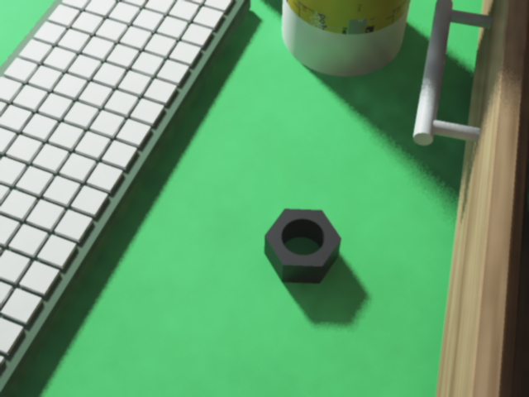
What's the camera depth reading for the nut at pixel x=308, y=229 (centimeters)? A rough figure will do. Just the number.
49

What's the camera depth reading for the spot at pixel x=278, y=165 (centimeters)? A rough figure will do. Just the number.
53

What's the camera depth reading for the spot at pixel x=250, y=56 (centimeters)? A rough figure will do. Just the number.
58

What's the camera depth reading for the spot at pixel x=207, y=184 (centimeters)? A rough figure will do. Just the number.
52

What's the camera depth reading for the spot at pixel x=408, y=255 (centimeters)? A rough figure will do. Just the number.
49

